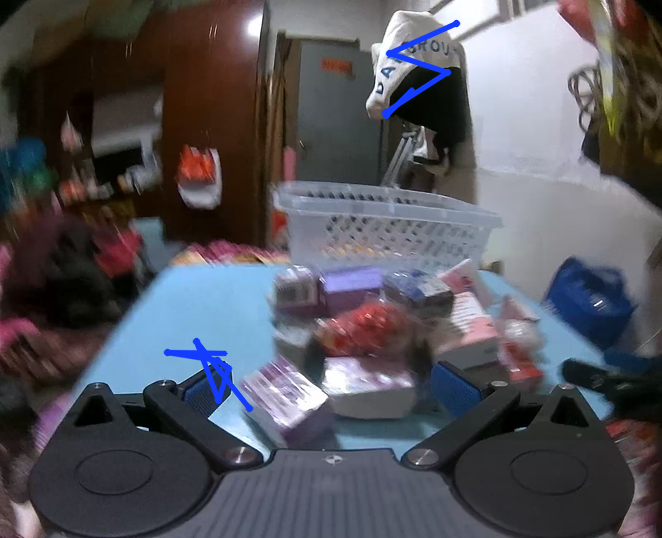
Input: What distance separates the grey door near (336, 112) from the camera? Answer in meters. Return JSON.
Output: {"answer_m": 2.4}
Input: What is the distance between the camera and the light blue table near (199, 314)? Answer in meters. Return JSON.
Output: {"answer_m": 0.3}
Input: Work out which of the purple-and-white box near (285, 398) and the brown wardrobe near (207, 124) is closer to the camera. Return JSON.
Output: {"answer": "purple-and-white box"}
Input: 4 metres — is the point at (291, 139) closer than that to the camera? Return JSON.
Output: {"answer": true}
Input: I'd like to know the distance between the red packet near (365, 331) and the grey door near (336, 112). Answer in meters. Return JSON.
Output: {"answer_m": 2.7}
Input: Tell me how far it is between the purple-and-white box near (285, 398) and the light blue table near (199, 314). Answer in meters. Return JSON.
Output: {"answer_m": 0.2}
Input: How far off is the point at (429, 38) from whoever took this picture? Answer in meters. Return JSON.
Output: {"answer_m": 1.0}
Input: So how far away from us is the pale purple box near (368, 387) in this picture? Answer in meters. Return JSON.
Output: {"answer_m": 0.2}
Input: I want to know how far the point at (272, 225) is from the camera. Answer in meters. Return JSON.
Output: {"answer_m": 2.6}
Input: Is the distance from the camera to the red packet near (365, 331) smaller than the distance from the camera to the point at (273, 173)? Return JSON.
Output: {"answer": true}
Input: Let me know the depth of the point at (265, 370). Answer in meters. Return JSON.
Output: {"answer_m": 0.2}
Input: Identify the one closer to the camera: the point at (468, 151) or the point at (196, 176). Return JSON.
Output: {"answer": "point at (468, 151)"}
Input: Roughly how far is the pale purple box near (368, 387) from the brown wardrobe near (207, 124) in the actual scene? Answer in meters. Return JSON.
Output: {"answer_m": 2.5}
